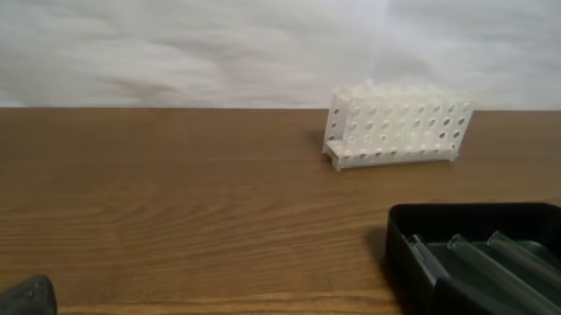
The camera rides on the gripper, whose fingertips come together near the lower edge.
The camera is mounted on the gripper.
How much further along its pointing direction must the tool tip go to reach the level of the test tube near (543, 307)? Roughly is fine.
Answer: 0.16 metres ahead.
Tell me the sideways distance I'd have to cover to line up with the test tube near (543, 307). Roughly is fine.
Answer: For the test tube near (543, 307): 0.24 metres to the right.
